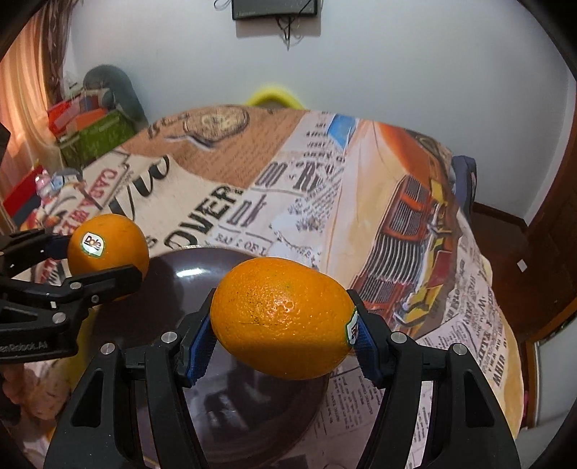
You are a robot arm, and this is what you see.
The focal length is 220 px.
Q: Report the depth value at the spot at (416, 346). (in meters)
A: 0.063 m from the camera.
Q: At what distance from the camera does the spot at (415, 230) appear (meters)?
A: Around 0.224 m.
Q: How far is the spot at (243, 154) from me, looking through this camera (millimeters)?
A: Somewhere near 338 mm.
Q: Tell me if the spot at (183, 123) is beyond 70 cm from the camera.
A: no
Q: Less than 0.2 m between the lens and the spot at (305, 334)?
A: yes
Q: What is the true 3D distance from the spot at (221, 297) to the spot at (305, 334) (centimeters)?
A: Around 3.8 cm, point to point.
